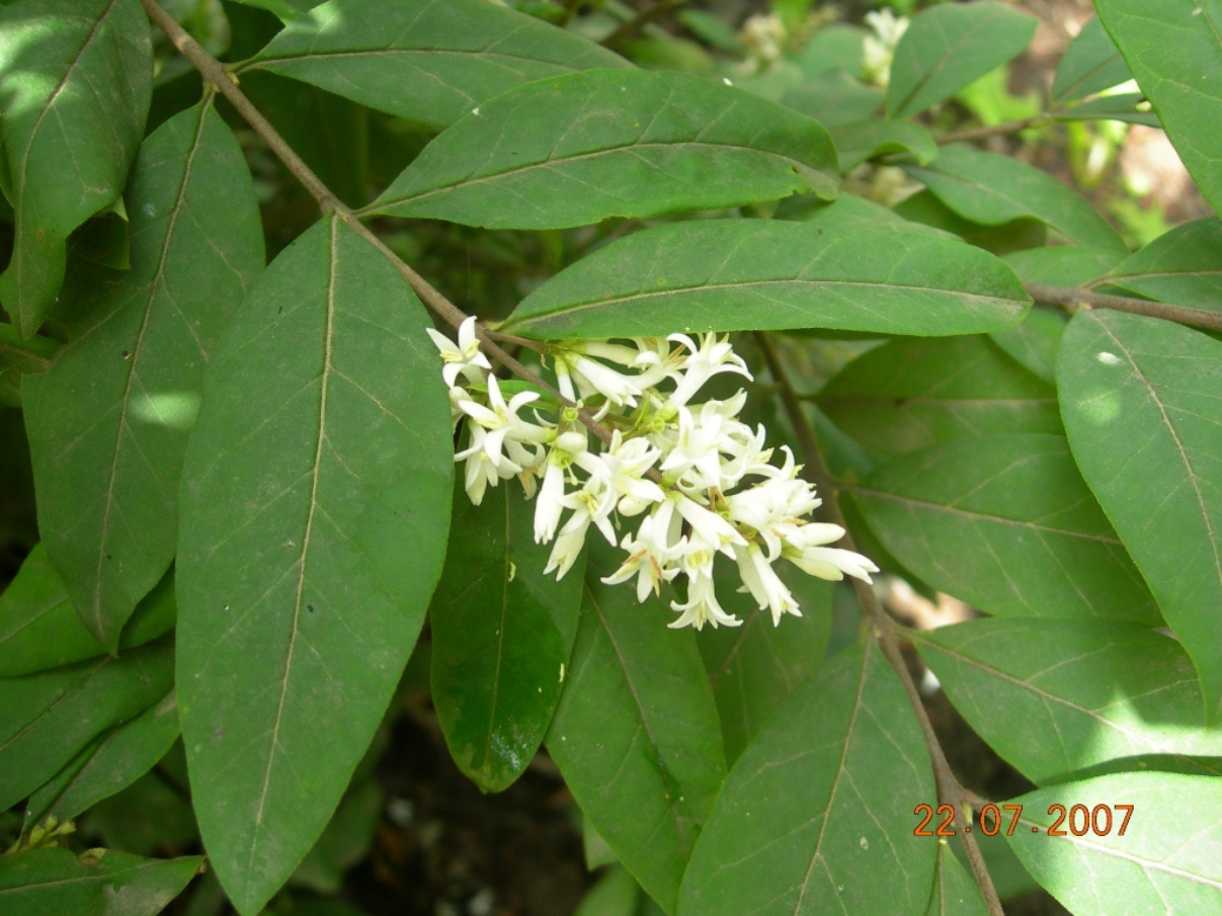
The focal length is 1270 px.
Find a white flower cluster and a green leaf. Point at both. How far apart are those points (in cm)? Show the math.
White flower cluster: at (645, 469), depth ≈ 13.0 cm
Green leaf: at (141, 370), depth ≈ 14.1 cm
Offset across the image ≈ 5.7 cm
Depth offset = 14.1 − 13.0 = 1.1 cm
Straight-line distance = √(offset across the image² + depth offset²) = √(5.7² + 1.1²) = 5.8 cm
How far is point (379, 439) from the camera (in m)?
0.132
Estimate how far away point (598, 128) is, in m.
0.153
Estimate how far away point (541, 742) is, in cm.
15.4
